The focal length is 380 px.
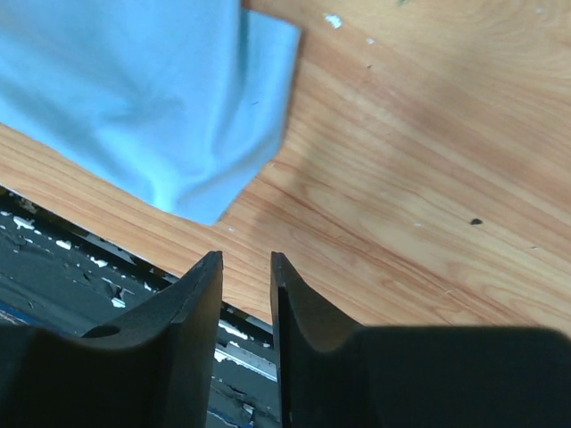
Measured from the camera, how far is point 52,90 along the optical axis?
158 mm

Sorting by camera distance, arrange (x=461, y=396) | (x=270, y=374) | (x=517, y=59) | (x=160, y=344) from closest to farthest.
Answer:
(x=461, y=396), (x=160, y=344), (x=517, y=59), (x=270, y=374)

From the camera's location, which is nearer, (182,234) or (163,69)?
(163,69)

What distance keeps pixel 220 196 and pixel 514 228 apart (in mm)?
129

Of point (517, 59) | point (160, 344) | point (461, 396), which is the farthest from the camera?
point (517, 59)

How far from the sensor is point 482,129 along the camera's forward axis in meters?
0.155

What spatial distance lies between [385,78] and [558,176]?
0.265 feet

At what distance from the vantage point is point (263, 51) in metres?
0.147

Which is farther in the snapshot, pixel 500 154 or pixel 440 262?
pixel 440 262

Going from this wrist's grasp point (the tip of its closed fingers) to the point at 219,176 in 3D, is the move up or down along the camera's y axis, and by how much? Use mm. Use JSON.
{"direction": "up", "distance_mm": 35}

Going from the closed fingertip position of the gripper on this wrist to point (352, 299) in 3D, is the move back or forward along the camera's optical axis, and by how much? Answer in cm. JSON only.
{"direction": "forward", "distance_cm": 4.3}

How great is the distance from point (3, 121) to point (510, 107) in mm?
215

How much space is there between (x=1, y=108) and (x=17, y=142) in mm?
16

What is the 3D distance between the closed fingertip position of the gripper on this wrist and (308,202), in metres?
0.042

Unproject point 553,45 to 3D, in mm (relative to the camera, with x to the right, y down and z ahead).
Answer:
(95, -60, 142)

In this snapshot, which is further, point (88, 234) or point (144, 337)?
point (88, 234)

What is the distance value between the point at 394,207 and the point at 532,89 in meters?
0.066

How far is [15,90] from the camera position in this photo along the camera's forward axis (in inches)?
6.26

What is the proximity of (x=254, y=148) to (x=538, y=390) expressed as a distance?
14.0 cm

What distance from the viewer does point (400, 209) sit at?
0.170 meters

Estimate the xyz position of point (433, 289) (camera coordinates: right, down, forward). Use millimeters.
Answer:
(69, 36, 185)

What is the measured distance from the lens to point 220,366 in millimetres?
217

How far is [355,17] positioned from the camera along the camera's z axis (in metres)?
0.142

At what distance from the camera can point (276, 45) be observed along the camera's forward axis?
0.146 m

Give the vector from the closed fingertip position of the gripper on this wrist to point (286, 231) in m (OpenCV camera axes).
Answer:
(0.016, -0.011, 0.030)

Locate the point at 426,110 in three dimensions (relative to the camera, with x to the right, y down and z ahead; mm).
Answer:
(55, -41, 153)

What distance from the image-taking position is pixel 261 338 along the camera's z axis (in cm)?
20.8
